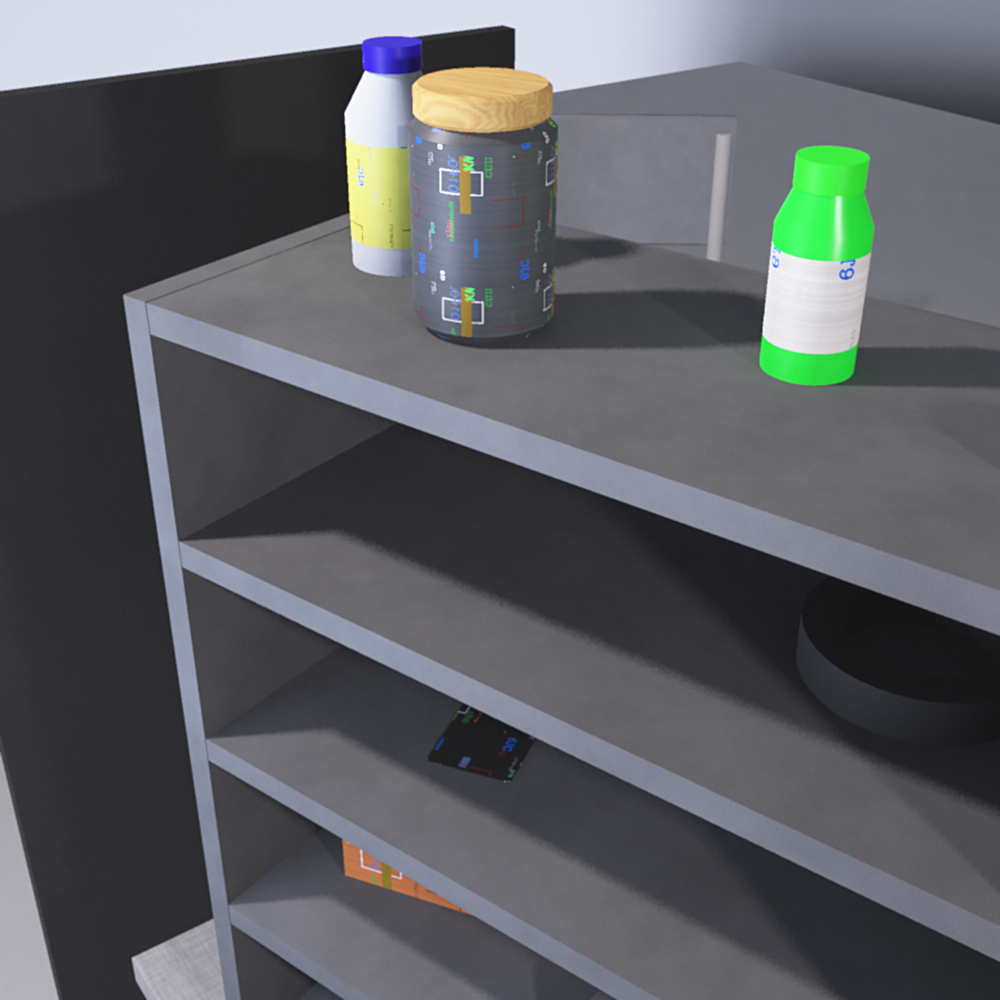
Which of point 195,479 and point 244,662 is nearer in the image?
point 195,479

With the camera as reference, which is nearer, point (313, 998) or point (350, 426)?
point (350, 426)

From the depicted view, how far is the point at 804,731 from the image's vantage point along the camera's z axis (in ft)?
1.99

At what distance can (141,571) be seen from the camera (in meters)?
1.23

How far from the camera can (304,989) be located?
995mm

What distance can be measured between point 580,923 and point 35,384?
0.66 m

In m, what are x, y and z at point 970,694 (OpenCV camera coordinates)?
(0.207, 0.086, 0.590)

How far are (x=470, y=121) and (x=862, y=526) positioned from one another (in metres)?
0.24

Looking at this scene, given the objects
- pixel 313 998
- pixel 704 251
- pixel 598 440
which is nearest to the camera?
pixel 598 440

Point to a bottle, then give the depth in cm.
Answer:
(818,269), 56.7 cm

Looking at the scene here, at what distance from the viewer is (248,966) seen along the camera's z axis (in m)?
0.93

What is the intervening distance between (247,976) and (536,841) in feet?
1.00

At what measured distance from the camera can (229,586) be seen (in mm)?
734

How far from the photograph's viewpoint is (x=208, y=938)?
41.92 inches

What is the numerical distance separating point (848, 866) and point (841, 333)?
224mm

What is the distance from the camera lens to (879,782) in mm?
576

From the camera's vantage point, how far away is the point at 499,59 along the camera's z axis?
4.026 ft

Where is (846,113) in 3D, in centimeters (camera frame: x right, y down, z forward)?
(152.1, -169.7, 587.8)
